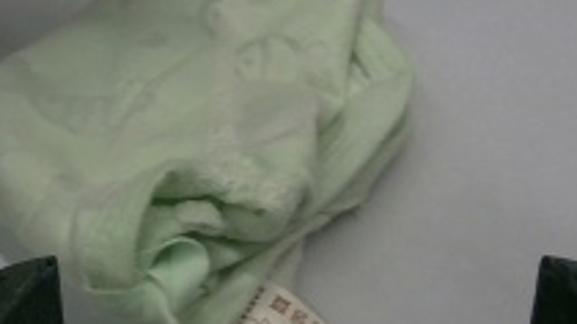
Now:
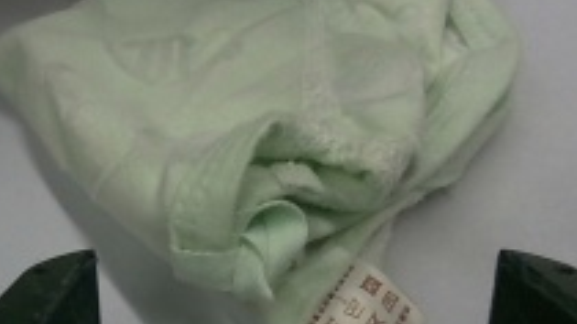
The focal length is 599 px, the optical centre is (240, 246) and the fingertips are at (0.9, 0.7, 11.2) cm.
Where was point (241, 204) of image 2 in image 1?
[143, 244]
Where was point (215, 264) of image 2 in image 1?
[124, 301]
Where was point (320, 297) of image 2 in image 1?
[231, 320]
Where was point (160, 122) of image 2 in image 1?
[79, 167]
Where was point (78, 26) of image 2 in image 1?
[4, 80]
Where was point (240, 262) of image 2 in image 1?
[146, 297]
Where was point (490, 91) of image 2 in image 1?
[385, 121]
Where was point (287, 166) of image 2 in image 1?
[188, 205]
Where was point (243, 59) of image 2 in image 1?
[155, 106]
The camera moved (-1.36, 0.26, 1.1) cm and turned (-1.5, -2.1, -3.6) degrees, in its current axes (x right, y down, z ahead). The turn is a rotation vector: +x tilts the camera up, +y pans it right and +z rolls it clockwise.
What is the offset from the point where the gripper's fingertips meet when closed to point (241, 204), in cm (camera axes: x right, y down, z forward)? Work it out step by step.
In image 1: (143, 244)
Lens distortion: small
With the camera's turn undone = (143, 244) rotated by (1.5, 2.1, 3.6) degrees = (166, 223)
Parallax in x = 166 - 241 = -75 px
Pixels from centre = 166 - 240 = -74 px
Depth = (focal length * move right - pixels from centre * move ahead) / parallax = (599 * (-1.36) - (-74) * 1.1) / (-75) = (-814.64 - (-81.4)) / (-75) = -733.24 / (-75) = 9.8 cm
Right of the camera = (x - centre x) * depth / focal length = (241 - 240) * 9.8 / 599 = 0.0 cm
Down from the camera = (y - centre y) * depth / focal length = (204 - 246) * 9.8 / 599 = -0.7 cm
Offset = (right, down, depth) - fingertips = (0.0, -0.7, 9.8) - (0.9, 0.7, 11.2) = (-0.9, -1.4, -1.4) cm
Is that point where the fingertips would close? maybe
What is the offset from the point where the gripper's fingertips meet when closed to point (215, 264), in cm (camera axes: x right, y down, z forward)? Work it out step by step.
In image 1: (124, 301)
Lens distortion: small
With the camera's turn undone = (124, 301) rotated by (1.5, 2.1, 3.6) degrees = (144, 278)
Parallax in x = 144 - 215 = -71 px
Pixels from centre = 144 - 240 = -96 px
Depth = (focal length * move right - pixels from centre * move ahead) / parallax = (599 * (-1.36) - (-96) * 1.1) / (-71) = (-814.64 - (-105.6)) / (-71) = -709.04 / (-71) = 10.0 cm
Right of the camera = (x - centre x) * depth / focal length = (215 - 240) * 10.0 / 599 = -0.4 cm
Down from the camera = (y - centre y) * depth / focal length = (264 - 246) * 10.0 / 599 = 0.3 cm
Offset = (right, down, depth) - fingertips = (-0.4, 0.3, 10.0) - (0.9, 0.7, 11.2) = (-1.3, -0.4, -1.2) cm
Is that point where the fingertips would close? yes
